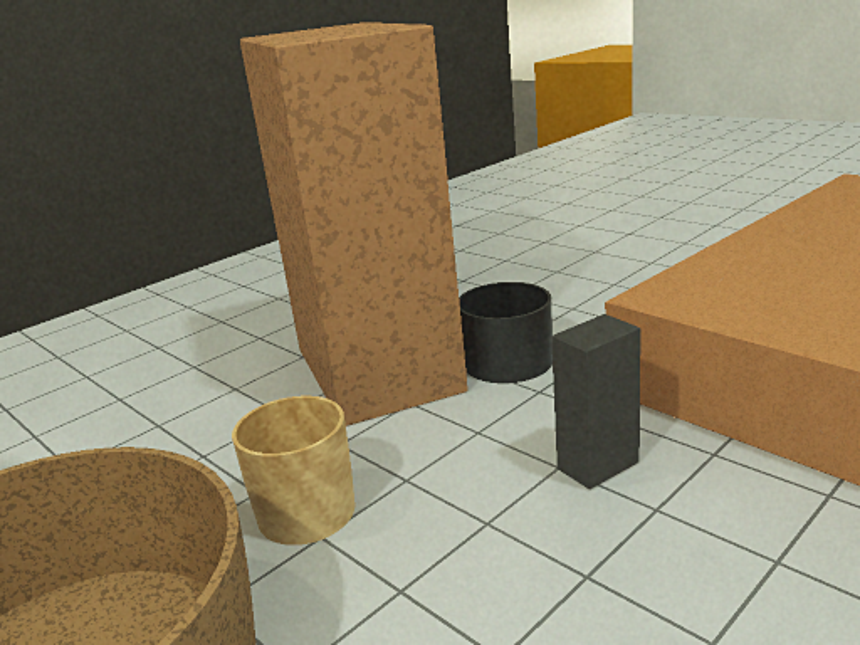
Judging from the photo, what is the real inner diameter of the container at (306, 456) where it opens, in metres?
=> 0.04 metres
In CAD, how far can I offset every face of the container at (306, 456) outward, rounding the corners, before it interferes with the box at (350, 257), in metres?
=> 0.04 metres
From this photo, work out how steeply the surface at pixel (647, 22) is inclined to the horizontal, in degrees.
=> 90 degrees
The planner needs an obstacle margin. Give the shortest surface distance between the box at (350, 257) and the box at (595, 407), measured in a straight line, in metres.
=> 0.07 metres
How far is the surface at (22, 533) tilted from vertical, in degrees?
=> 5 degrees
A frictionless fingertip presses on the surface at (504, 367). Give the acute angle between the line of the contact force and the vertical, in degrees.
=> 89 degrees
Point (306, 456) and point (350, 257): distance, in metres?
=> 0.09 metres
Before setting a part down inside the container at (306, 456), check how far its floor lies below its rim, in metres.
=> 0.03 metres
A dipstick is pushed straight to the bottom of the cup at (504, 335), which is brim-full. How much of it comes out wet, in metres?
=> 0.03 metres
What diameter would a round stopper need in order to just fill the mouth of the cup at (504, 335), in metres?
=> 0.04 metres
